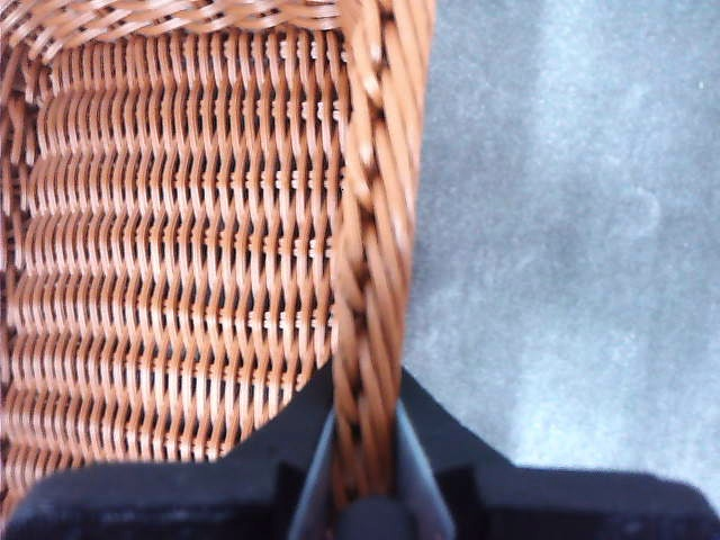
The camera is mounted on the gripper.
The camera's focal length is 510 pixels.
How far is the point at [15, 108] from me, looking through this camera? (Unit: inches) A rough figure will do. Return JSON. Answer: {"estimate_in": 7}
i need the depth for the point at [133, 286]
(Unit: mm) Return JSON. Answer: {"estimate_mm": 170}
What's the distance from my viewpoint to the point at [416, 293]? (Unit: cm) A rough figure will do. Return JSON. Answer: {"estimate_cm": 16}
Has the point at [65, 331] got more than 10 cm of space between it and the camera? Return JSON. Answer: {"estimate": true}
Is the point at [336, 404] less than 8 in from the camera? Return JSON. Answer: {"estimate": true}
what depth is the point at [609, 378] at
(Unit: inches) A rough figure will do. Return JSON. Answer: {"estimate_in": 6}
